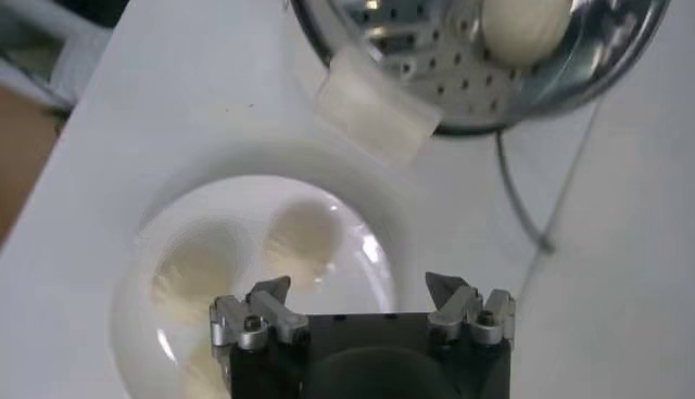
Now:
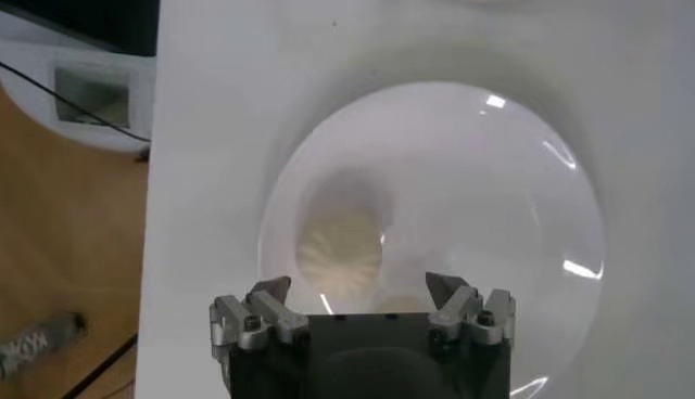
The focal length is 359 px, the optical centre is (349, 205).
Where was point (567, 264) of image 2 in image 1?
hidden
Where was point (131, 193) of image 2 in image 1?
[26, 141]
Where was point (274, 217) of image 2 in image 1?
[144, 245]
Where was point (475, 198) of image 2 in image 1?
[313, 277]
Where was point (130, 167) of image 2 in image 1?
[35, 115]
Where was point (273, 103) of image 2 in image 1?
[179, 152]
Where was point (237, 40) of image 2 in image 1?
[167, 92]
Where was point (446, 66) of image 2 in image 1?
[326, 172]
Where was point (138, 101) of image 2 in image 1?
[69, 63]
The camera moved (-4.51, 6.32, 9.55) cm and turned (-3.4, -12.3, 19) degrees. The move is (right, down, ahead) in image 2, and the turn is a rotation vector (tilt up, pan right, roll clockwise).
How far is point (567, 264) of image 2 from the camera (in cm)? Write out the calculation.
Match in image 1: hidden, so can't triangulate
Depth by eye ≈ 34.3 cm
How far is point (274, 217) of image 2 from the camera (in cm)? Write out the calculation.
Match in image 1: (144, 245)
Lens distortion: small
Corrected for the turn = (144, 245) rotated by (3.4, 12.3, -19) degrees = (254, 268)
Parallax in y = 268 - 217 = 51 px
Pixels from centre = 268 - 205 = 63 px
Depth = (focal length × move down - pixels from centre × move ahead) / parallax = (359 × 6.32 - 63 × 9.55) / 51 = (2268.88 - 601.65) / 51 = 1667.23 / 51 = 32.7 cm
